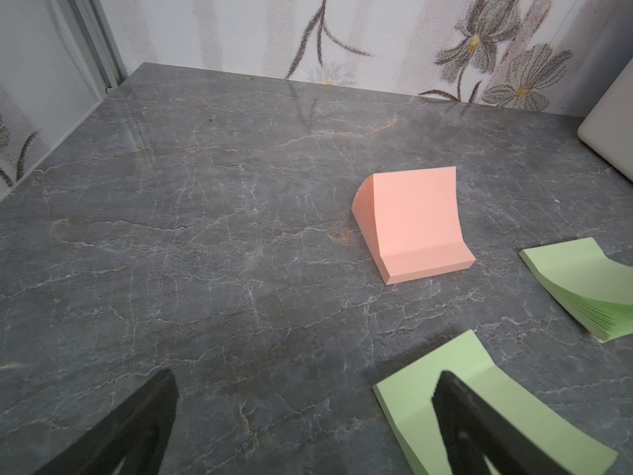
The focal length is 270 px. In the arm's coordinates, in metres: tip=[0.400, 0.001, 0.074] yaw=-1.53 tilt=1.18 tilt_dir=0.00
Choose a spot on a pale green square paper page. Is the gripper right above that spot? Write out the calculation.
Pale green square paper page: at (404, 391)
Where the gripper would land: (291, 416)
Error right in the image ≈ 0.062 m
Error up in the image ≈ 0.010 m
Image right, in the arm's axes = (cos(yaw), sin(yaw)) = (cos(-1.53), sin(-1.53)) = (0.041, -0.999)
Image up, in the arm's axes = (-sin(yaw), cos(yaw)) = (0.999, 0.041)
Move = error right * image right + error up * image up = 0.062 * (0.041, -0.999) + 0.010 * (0.999, 0.041) = (0.013, -0.062) m
New position = tip + move = (0.400, 0.001) + (0.013, -0.062) = (0.413, -0.061) m
Distance to move = sqrt(0.013^2 + (-0.062)^2) = 0.063 m
Lined up (within 0.02 m)? 0.063 >= 0.02, so no
